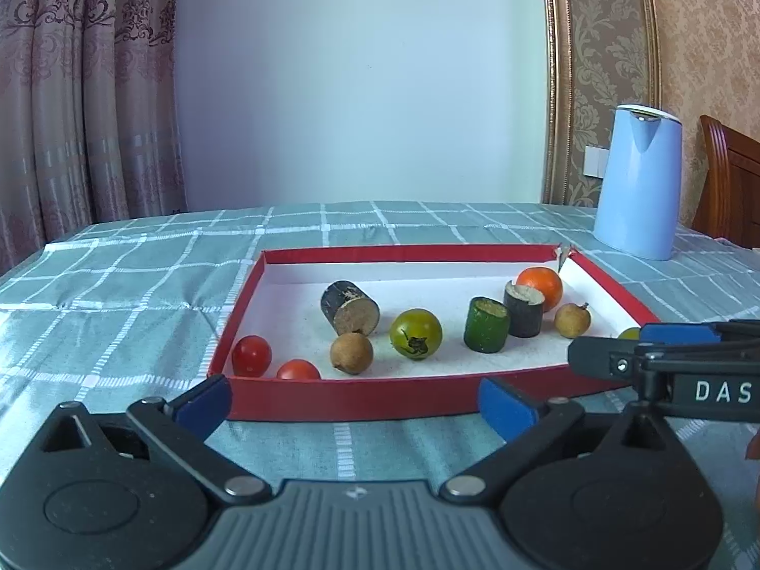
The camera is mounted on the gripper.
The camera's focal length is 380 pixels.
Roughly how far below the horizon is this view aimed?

Roughly 25°

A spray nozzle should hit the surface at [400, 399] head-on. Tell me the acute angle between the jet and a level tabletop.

Roughly 6°

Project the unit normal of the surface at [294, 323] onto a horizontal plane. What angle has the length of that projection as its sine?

Roughly 0°

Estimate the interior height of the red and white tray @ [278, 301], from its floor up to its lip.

Roughly 1.2 inches

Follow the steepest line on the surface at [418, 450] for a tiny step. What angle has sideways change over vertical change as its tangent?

Roughly 90°

